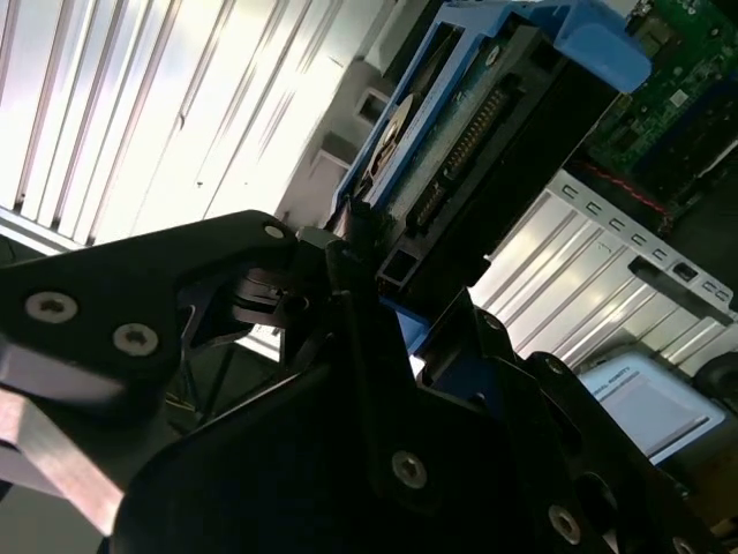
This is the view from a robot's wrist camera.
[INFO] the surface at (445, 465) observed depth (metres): 0.069
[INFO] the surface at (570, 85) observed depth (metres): 0.102
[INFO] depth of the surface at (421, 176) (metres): 0.129
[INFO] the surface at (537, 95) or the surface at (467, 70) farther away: surface at (467, 70)
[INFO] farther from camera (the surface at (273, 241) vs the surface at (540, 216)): surface at (540, 216)
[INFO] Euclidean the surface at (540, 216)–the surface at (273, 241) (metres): 0.450
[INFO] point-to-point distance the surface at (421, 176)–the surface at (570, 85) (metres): 0.043
